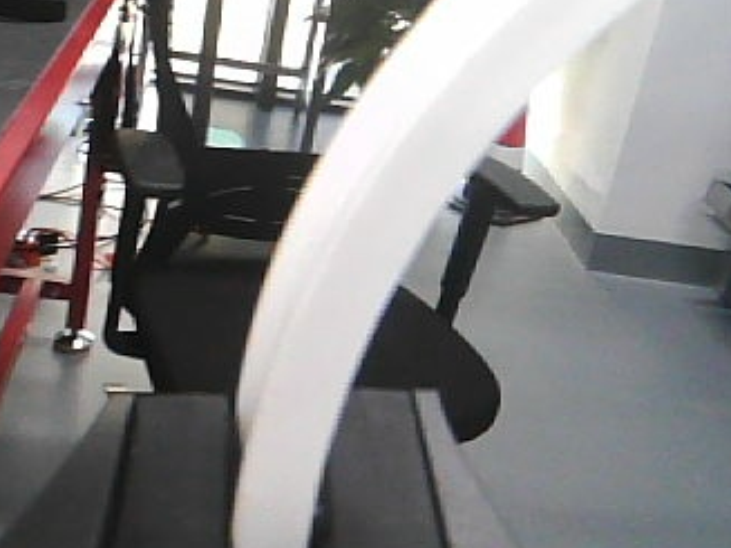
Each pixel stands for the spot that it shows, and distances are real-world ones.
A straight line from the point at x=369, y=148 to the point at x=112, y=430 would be 1.4 in long.
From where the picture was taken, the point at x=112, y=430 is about 4.0 in away.
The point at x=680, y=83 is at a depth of 104.7 in.
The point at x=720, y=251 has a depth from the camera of 112.3 in.
